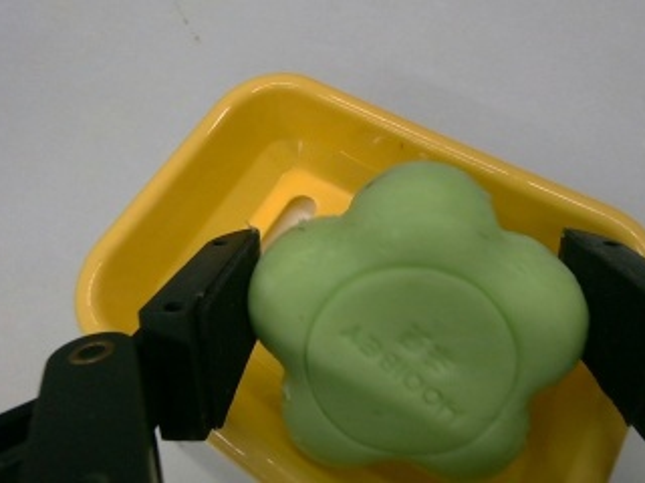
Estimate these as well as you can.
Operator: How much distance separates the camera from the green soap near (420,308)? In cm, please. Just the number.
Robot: 6.8
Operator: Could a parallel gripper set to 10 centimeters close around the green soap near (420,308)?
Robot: yes
